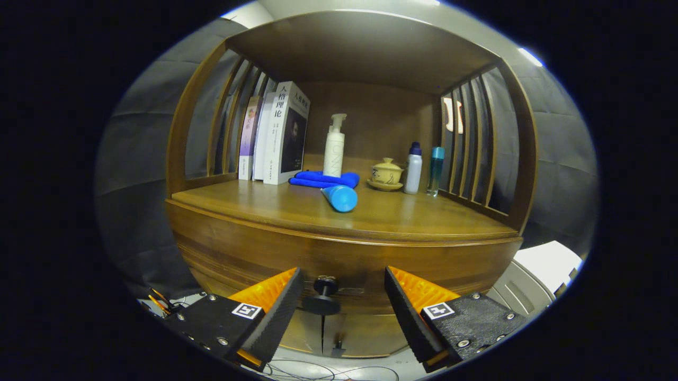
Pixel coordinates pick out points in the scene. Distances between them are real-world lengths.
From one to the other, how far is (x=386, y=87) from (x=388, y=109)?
0.310 feet

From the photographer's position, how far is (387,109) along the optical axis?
43.8cm

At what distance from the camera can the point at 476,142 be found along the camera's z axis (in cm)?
25.4

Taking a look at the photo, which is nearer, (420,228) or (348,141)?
(420,228)

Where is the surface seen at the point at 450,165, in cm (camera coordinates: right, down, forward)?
(26.9, -9.2, 37.2)

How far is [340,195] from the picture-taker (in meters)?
0.203

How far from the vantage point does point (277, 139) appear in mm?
317

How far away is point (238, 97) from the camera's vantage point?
0.880 feet

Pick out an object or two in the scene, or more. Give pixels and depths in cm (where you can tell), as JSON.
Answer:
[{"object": "small dark round knob", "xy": [323, 295]}, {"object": "lidded cup", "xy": [387, 173], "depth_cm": 36.7}, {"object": "countertop", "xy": [413, 219], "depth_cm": 19.3}, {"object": "folded blue cloth", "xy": [324, 179], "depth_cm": 35.4}, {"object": "white pump bottle", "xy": [335, 148], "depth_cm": 37.8}, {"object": "blue tube", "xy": [340, 198], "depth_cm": 20.3}]

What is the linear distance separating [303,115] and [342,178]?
23.3 centimetres

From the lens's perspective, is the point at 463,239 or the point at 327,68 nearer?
the point at 463,239

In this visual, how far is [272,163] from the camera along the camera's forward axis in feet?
1.084

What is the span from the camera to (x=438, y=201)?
32.1 centimetres

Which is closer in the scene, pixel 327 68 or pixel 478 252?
pixel 478 252

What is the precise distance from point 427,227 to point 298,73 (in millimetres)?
536

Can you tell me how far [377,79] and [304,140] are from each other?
30.3 cm

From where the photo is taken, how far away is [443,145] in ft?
1.378

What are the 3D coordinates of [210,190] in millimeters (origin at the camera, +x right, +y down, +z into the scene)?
(-233, -15, 239)
